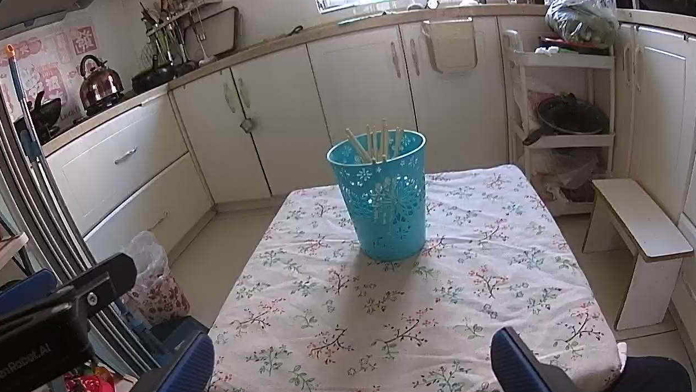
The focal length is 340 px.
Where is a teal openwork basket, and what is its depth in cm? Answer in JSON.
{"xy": [382, 193], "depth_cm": 42.6}
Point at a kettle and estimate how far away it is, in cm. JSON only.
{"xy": [101, 83], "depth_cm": 117.8}
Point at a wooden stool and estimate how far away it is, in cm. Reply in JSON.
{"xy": [626, 213], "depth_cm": 68.9}
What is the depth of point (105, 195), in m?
1.07
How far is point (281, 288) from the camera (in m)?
0.49
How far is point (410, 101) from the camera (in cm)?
125.3
